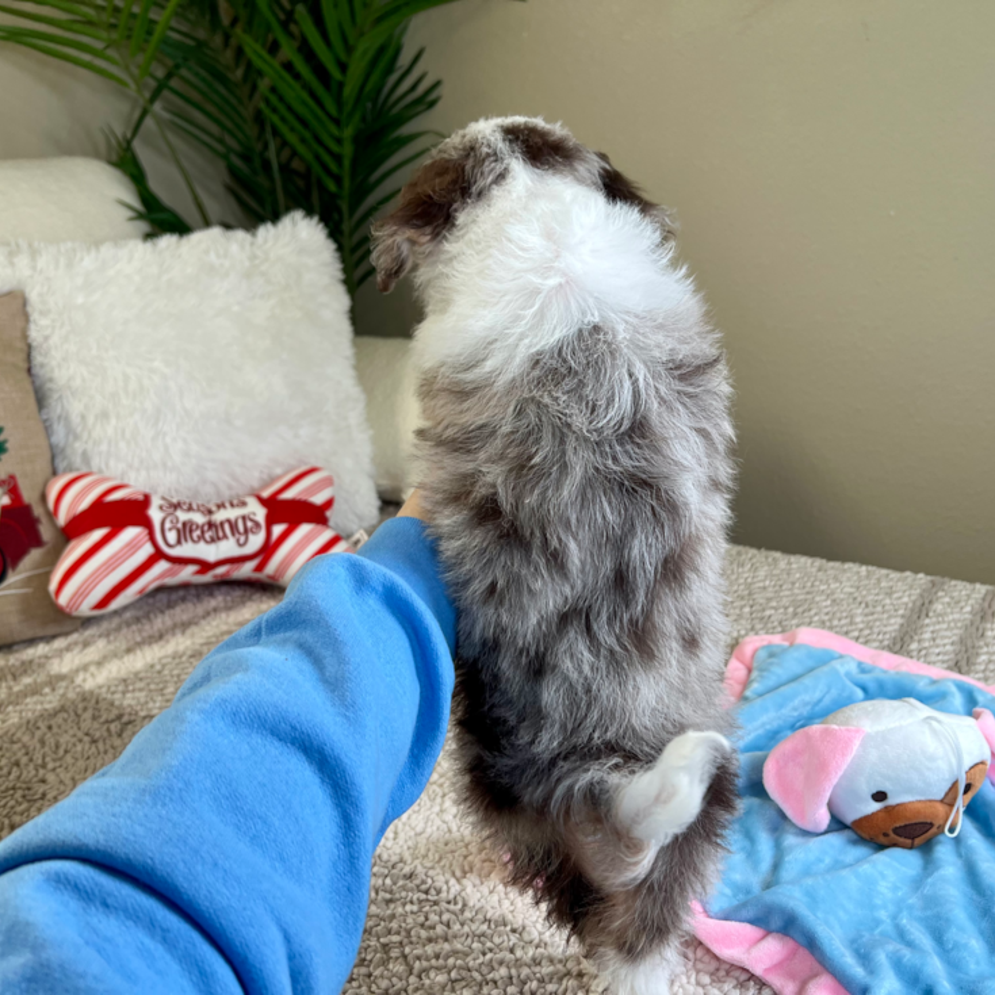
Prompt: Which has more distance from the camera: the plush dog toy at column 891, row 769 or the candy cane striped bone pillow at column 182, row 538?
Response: the candy cane striped bone pillow

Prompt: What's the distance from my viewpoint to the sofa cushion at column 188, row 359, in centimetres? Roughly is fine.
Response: 106 cm

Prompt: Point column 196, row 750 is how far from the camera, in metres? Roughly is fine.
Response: 0.46 m

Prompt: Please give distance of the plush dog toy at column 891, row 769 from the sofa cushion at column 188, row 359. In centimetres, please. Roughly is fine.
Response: 75 cm

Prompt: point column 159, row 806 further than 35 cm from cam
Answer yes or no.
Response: yes

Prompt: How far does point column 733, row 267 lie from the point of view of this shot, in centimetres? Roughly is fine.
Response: 130 cm

